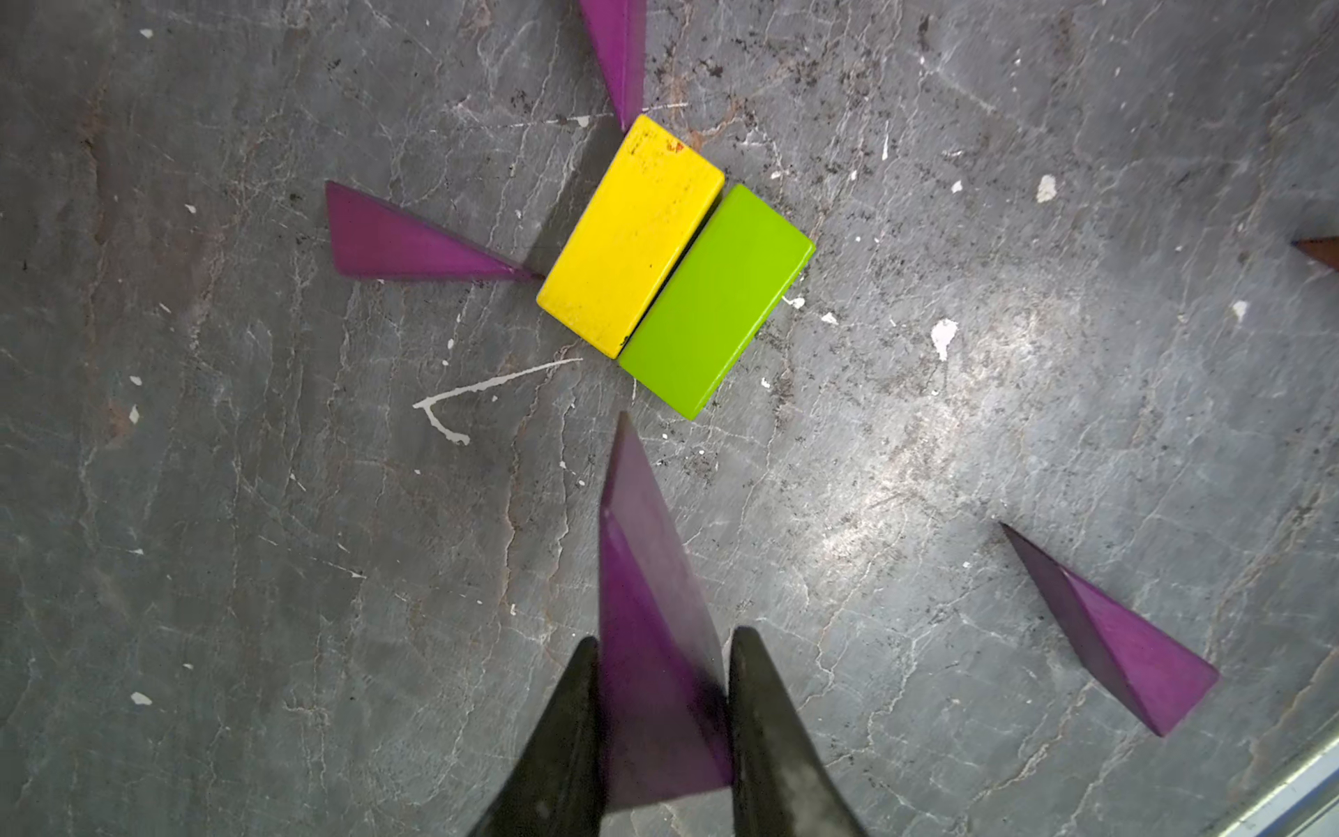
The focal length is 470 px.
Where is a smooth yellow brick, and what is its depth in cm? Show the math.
Location: (657, 190)
Opposite edges: (585, 210), (673, 265)
Size in the image = √((673 − 585)² + (265 − 210)²) = 104 px
Physical size ≈ 2.9 cm
Distance from the camera = focal length × physical size / size in the image = 470 × 2.9 / 104 = 13.1 cm
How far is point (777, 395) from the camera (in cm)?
16.6
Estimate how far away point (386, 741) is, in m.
0.206
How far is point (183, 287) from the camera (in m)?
0.182
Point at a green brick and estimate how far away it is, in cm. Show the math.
Location: (746, 259)
Opposite edges: (673, 273), (756, 331)
Size in the image = √((756 − 673)² + (331 − 273)²) = 101 px
Physical size ≈ 2.9 cm
Distance from the camera = focal length × physical size / size in the image = 470 × 2.9 / 101 = 13.5 cm
